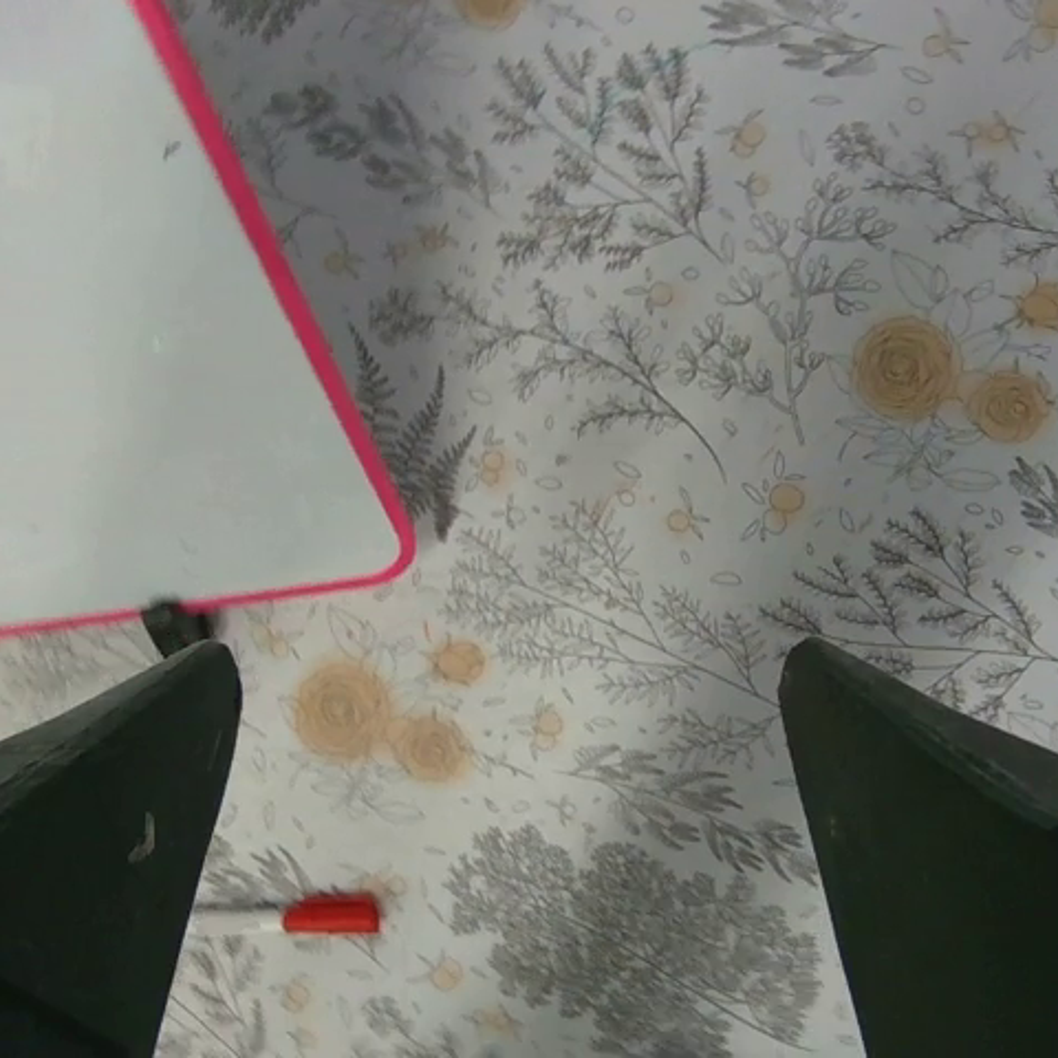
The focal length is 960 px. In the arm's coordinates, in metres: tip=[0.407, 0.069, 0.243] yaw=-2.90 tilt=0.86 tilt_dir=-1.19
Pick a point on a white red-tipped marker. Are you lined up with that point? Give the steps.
White red-tipped marker: pixel (344, 913)
Where the gripper would land if it went straight down: (610, 569)
Offset right in the image ~ -0.112 m
Offset up in the image ~ -0.146 m
Image right, in the arm's axes = (cos(yaw), sin(yaw)) = (cos(-2.90), sin(-2.90)) = (-0.971, -0.239)
Image up, in the arm's axes = (-sin(yaw), cos(yaw)) = (0.239, -0.971)
Move = offset right * image right + offset up * image up = -0.112 * (-0.971, -0.239) + (-0.146) * (0.239, -0.971) = (0.074, 0.169) m
Target = tip + move = (0.407, 0.069) + (0.074, 0.169) = (0.481, 0.238) m
Distance to move = sqrt(0.074**2 + 0.169**2) = 0.184 m
Lined up (within 0.02 m)? 0.184 >= 0.02, so no
